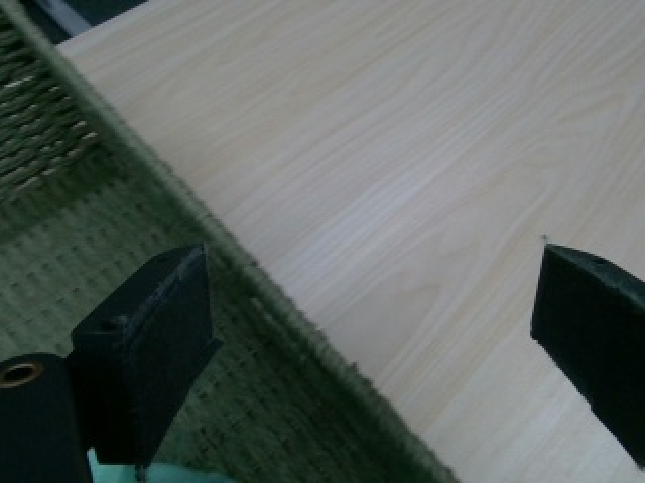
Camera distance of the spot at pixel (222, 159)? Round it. It's about 31 centimeters away.
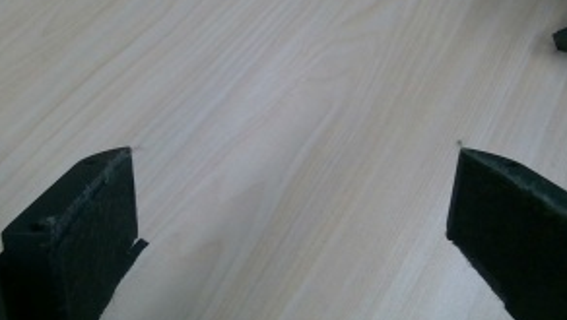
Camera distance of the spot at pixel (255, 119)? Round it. It's about 26 centimeters away.
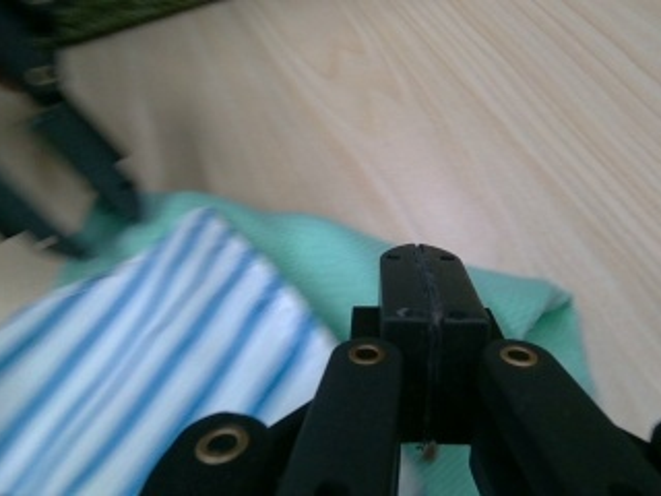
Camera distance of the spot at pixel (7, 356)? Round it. It's about 16 centimeters away.
